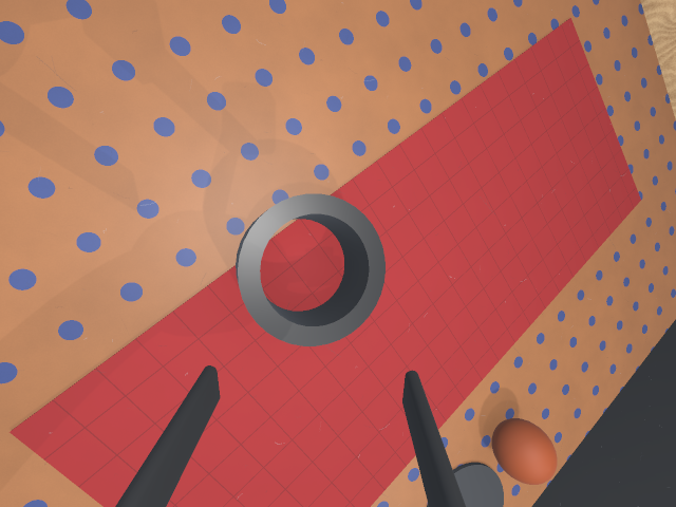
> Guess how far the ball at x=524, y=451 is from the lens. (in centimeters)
28.5 cm
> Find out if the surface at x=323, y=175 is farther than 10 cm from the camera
yes
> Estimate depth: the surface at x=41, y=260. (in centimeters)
19.1 cm
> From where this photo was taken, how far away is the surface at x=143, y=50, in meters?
0.206 m
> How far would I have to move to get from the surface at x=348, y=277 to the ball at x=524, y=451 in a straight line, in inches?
9.5 in
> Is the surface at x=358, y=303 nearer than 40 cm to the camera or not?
yes
